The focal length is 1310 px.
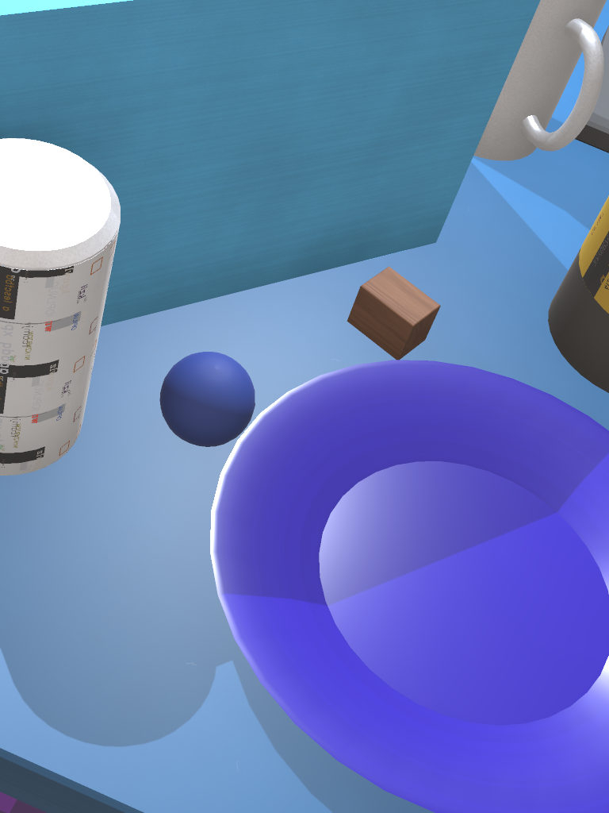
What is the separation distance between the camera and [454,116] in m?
0.610

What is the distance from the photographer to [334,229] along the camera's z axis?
2.056 ft

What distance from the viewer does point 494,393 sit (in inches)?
23.58

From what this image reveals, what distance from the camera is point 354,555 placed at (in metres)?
0.535

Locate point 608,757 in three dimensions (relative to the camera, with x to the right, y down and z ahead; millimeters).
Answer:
(114, 132, 492)

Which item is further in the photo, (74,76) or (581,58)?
(581,58)

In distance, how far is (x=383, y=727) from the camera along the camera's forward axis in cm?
47.8

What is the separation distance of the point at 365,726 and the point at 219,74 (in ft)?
0.828

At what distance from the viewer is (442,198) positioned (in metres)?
0.656

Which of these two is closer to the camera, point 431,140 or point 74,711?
point 74,711

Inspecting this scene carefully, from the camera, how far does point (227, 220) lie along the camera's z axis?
0.578 meters

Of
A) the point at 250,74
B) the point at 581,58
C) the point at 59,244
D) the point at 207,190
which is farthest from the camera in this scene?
the point at 581,58

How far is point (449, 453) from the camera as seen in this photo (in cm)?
58.2

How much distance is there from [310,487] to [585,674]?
13.4 cm

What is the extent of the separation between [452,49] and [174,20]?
0.148 metres

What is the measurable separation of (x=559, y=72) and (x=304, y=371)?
9.45 inches

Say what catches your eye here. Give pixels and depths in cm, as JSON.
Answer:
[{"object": "block", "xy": [393, 313], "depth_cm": 60.6}]

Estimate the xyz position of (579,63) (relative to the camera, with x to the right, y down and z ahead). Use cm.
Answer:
(17.5, -21.9, 83.7)
